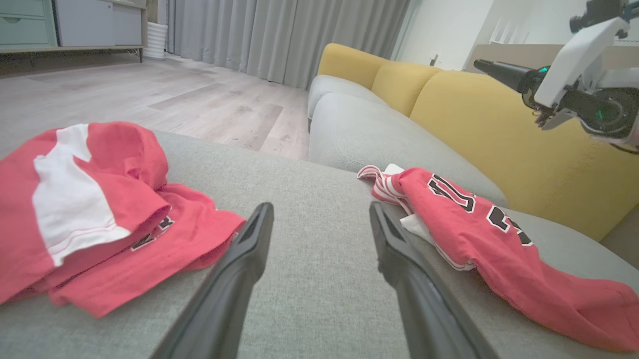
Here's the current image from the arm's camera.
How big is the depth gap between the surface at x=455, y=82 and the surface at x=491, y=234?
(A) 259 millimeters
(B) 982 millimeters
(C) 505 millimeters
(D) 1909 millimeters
B
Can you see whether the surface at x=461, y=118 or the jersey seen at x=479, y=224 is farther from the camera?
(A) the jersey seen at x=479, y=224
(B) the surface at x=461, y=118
B
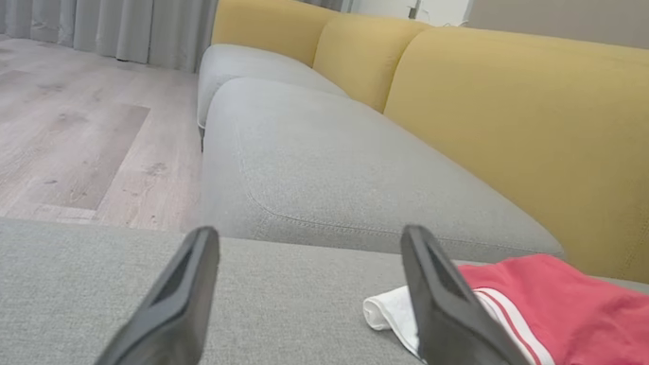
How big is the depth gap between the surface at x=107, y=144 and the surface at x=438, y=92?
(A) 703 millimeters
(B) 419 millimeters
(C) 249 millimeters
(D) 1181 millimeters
C
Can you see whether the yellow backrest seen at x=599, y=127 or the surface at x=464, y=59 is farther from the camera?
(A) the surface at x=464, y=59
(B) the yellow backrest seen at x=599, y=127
A
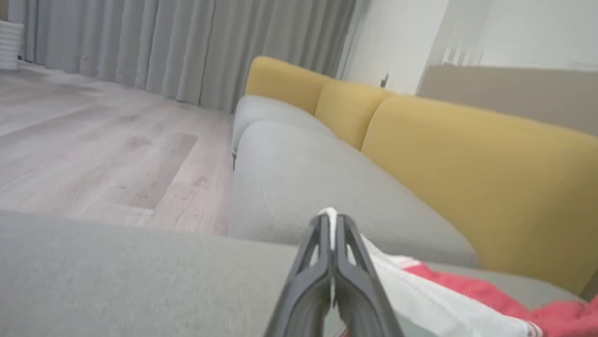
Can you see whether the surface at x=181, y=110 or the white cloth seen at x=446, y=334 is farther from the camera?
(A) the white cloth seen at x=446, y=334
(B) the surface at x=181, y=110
B
